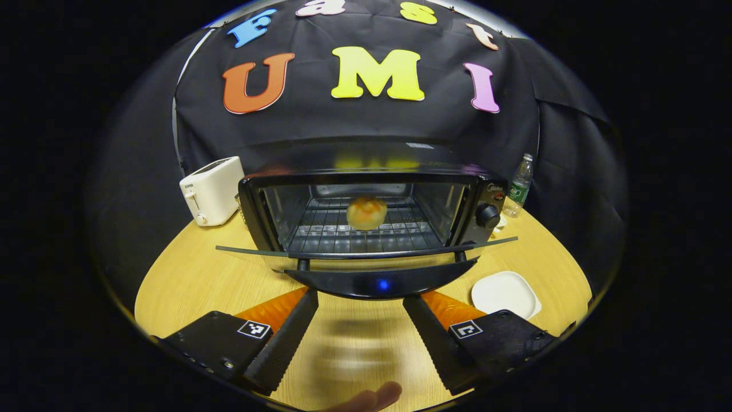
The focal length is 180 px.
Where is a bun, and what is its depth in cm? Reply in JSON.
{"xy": [367, 208], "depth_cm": 26.9}
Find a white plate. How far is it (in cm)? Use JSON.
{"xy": [501, 290], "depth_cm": 20.7}
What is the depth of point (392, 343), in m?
0.165
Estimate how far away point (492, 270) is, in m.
0.256
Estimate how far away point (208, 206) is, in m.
0.324
